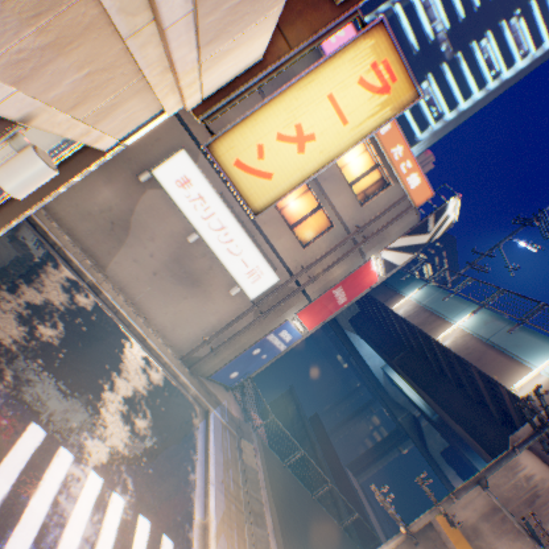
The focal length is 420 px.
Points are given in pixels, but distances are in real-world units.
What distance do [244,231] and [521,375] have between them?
37.6 ft

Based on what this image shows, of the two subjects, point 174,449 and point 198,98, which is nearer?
point 198,98

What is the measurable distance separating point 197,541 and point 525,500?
26.7ft

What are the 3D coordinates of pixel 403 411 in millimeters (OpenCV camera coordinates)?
(12104, 12836, 37831)

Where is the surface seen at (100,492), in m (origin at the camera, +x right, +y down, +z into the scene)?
(-3.44, 4.39, 8.49)

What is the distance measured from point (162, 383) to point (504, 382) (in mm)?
12004

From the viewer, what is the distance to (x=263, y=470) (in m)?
16.4

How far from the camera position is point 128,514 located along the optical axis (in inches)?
344

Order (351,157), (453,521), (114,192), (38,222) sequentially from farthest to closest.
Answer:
(351,157) → (114,192) → (38,222) → (453,521)

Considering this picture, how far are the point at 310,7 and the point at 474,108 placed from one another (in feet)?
155

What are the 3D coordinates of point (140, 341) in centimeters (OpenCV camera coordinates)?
(-479, 247, 1568)

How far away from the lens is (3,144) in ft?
12.7

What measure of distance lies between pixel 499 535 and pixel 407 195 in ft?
41.0

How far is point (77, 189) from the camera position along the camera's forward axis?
16.1 meters

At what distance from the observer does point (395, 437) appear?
56.1 metres

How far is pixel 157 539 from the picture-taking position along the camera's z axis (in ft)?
29.3

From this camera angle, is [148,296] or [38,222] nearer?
[38,222]

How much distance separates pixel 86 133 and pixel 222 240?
466 inches

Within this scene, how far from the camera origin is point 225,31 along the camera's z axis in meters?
4.06

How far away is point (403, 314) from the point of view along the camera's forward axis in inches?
870

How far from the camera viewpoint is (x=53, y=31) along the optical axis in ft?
8.97

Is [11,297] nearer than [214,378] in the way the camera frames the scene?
Yes

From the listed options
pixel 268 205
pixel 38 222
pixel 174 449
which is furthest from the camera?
pixel 38 222
